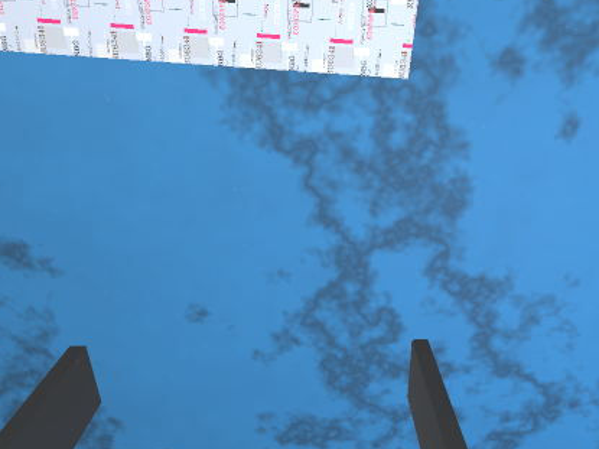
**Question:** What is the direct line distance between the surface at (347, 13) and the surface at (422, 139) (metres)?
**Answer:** approx. 0.102 metres

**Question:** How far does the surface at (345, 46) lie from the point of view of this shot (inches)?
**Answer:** approx. 11.2 inches

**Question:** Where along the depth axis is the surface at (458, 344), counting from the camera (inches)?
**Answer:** approx. 14.5 inches

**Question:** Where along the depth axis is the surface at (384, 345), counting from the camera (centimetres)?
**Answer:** approx. 37.5 centimetres

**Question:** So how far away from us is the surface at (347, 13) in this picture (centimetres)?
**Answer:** approx. 27.7 centimetres

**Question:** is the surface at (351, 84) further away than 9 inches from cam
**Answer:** yes

